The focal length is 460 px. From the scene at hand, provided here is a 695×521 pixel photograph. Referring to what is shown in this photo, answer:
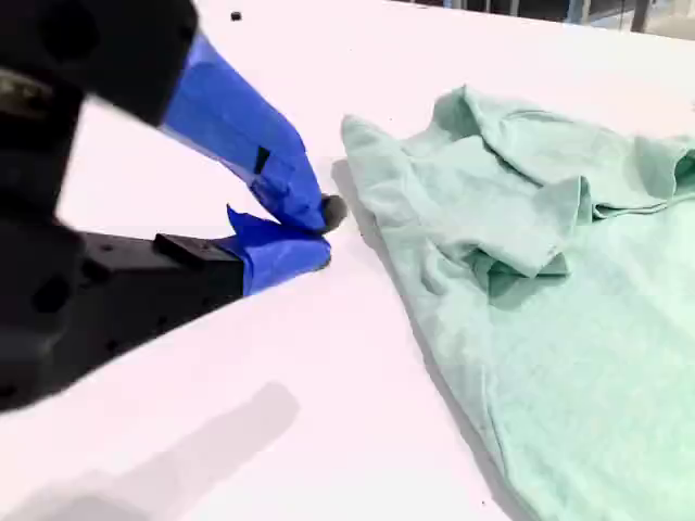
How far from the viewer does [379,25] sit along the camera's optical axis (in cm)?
65.4

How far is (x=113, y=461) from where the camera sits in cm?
12.4

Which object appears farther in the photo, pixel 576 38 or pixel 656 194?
pixel 576 38

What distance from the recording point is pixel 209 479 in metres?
0.118

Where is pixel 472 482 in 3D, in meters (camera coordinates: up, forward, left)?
(-0.060, 0.113, -0.024)

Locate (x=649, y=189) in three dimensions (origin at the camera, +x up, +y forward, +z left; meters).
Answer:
(0.029, 0.205, -0.120)

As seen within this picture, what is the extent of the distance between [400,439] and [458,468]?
0.016 m

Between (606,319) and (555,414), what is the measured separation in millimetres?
44

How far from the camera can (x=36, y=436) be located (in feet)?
0.434

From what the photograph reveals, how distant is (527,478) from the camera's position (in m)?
0.113

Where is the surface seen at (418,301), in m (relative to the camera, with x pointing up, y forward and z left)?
(-0.019, 0.161, -0.016)

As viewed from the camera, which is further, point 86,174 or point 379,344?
point 86,174

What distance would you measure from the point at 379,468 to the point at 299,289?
0.080m

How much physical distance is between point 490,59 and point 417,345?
1.317 ft

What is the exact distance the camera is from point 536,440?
0.118 m

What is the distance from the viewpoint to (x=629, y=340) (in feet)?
0.466

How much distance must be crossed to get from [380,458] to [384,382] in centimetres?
2.4

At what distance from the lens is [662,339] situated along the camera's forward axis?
0.464 ft

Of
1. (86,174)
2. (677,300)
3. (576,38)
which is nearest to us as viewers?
(677,300)

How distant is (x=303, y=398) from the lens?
136 mm

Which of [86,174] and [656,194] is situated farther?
[86,174]

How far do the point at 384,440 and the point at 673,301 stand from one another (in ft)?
0.345

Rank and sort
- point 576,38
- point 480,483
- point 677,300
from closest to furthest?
point 480,483 < point 677,300 < point 576,38
